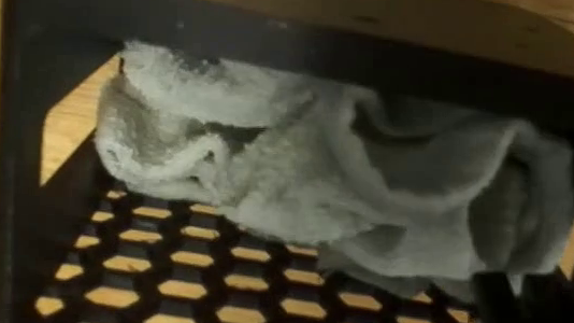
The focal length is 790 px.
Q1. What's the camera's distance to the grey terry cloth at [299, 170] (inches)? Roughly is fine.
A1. 8 in

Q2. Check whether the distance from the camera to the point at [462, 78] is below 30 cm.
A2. yep

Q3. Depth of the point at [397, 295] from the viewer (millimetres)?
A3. 215 mm

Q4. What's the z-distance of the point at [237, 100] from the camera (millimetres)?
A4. 202 mm

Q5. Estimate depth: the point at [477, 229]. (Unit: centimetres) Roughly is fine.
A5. 19 cm

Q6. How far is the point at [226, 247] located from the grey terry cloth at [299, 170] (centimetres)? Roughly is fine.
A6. 5 cm

